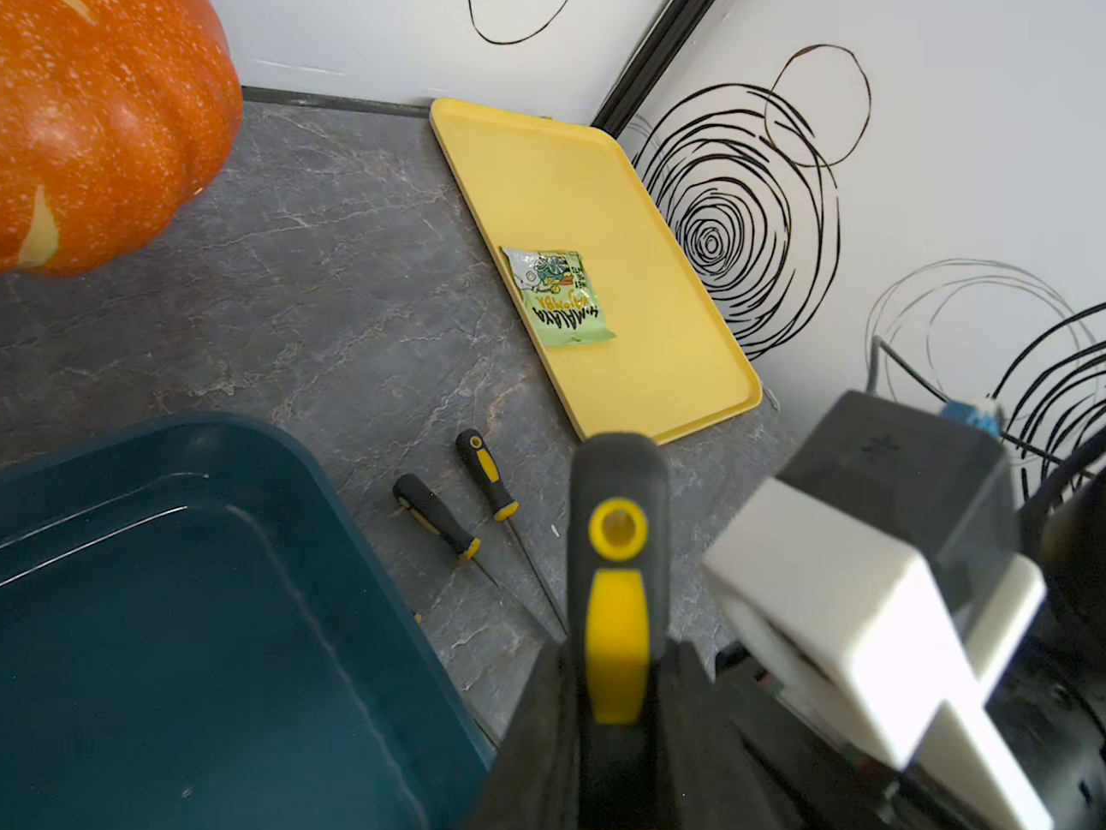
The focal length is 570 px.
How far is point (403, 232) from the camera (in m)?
0.468
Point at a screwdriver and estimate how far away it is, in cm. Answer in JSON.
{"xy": [474, 450], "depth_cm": 38.4}
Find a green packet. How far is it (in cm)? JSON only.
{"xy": [548, 276], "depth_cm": 52.7}
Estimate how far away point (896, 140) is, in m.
0.587
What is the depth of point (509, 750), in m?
0.069
